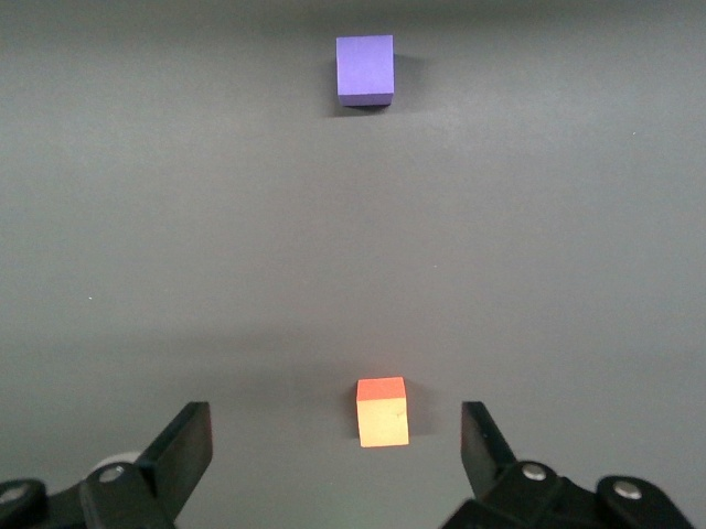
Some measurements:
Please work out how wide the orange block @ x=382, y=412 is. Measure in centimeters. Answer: 6.3
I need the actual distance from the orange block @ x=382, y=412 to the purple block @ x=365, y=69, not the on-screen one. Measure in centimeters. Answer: 40.0
